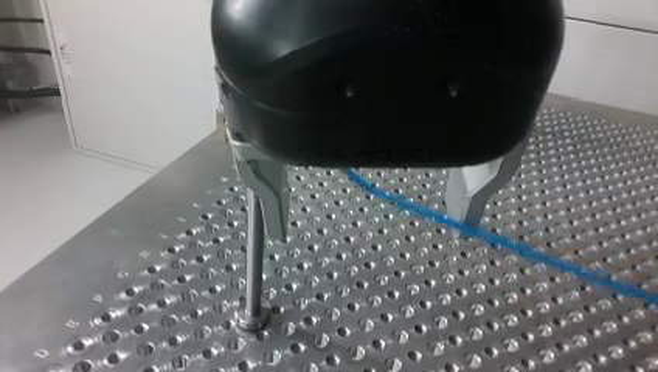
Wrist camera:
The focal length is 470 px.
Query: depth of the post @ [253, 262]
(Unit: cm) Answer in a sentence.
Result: The distance from the camera to the post @ [253, 262] is 23.7 cm.
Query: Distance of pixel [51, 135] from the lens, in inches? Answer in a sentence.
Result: Looking through the camera, pixel [51, 135] is about 69.5 in away.
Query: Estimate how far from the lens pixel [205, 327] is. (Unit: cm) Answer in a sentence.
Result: The depth of pixel [205, 327] is 25.5 cm.
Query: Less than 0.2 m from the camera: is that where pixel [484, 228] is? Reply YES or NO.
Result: NO
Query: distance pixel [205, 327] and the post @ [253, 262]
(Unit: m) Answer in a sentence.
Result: Between pixel [205, 327] and the post @ [253, 262], the distance is 0.050 m.
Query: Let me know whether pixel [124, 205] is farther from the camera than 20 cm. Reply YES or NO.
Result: YES
